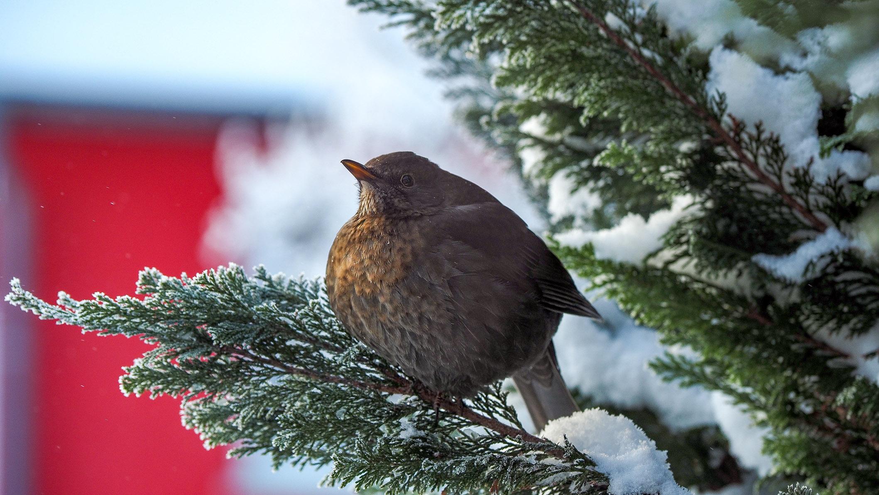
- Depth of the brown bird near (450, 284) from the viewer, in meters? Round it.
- Approximately 0.49 meters.
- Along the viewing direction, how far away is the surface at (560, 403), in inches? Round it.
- 23 inches or so.
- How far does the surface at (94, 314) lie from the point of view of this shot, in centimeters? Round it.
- Roughly 45 centimeters.
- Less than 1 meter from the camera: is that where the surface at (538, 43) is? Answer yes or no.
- Yes
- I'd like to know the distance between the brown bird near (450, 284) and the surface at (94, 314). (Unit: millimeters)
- It's about 184 millimeters.
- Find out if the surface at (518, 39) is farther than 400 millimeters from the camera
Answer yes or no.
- Yes
